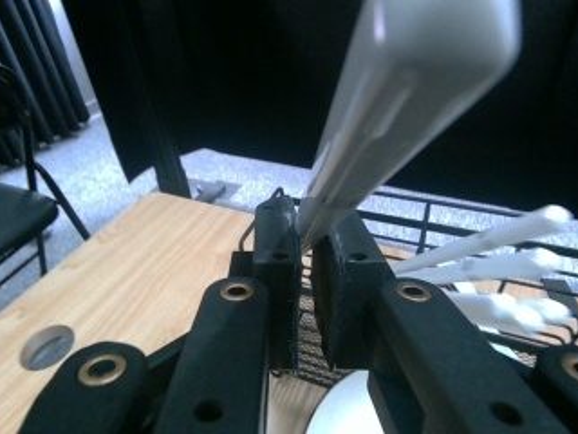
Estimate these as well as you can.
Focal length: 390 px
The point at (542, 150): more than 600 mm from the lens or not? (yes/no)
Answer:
yes
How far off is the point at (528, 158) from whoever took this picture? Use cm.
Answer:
Roughly 107.5 cm from the viewpoint.
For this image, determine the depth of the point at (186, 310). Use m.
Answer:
Approximately 0.385 m.
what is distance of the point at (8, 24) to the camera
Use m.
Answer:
Its depth is about 1.753 m.
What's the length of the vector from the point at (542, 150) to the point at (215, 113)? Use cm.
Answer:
Estimated: 104.2 cm.
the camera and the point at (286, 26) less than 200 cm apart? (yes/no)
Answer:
yes
